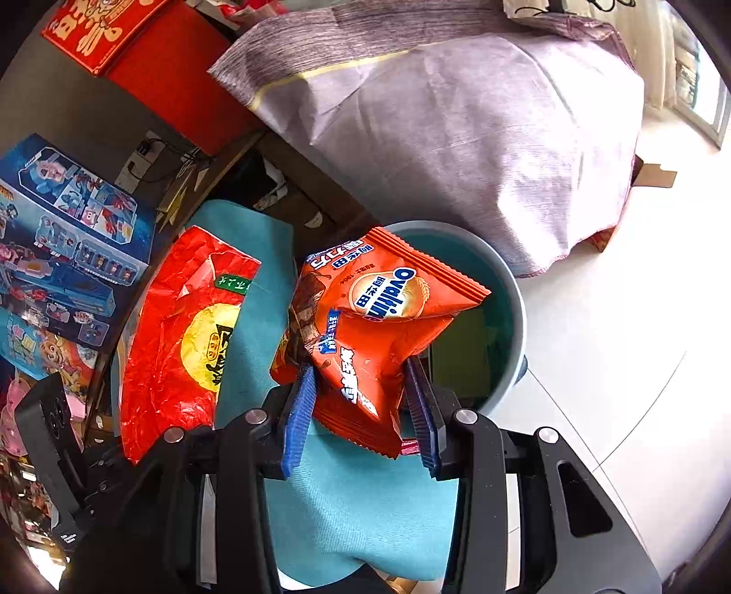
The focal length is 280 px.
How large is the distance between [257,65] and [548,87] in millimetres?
380

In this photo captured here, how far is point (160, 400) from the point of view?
14.8 centimetres

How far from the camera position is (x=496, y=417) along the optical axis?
1.747ft

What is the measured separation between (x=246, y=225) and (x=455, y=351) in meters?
0.425

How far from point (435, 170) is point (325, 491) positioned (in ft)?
1.058

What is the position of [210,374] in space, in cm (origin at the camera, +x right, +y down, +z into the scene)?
(-10.9, 5.9, 17.7)

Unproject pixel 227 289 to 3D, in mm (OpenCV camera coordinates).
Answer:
(-94, -3, 182)

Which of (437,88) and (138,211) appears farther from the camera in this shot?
(138,211)

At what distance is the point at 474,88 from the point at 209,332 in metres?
0.360

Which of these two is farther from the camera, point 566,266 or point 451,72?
point 566,266

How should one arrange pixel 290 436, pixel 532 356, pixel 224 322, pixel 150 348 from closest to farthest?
1. pixel 290 436
2. pixel 150 348
3. pixel 224 322
4. pixel 532 356

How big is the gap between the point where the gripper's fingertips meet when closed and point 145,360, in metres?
0.149

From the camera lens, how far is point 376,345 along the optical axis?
114mm

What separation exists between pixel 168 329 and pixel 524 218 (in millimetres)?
311

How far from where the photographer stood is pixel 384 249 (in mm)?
122

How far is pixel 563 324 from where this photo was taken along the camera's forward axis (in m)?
0.530

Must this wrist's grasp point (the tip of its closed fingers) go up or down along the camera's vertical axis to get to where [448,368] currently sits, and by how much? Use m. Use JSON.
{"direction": "down", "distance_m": 0.043}

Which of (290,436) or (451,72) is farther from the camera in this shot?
(451,72)

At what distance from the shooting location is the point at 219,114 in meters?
0.424

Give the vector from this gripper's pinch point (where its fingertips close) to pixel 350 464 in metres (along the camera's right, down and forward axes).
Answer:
(-0.012, 0.137, 0.118)

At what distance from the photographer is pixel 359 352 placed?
0.371 feet

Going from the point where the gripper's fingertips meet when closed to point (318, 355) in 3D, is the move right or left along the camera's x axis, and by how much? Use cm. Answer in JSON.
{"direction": "left", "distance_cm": 1.8}

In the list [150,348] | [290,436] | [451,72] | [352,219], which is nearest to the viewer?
[290,436]

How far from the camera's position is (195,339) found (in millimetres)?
167

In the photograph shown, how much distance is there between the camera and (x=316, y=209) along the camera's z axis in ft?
2.107

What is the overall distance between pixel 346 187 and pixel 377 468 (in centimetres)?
44.0

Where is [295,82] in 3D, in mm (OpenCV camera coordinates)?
(-95, -304, 313)
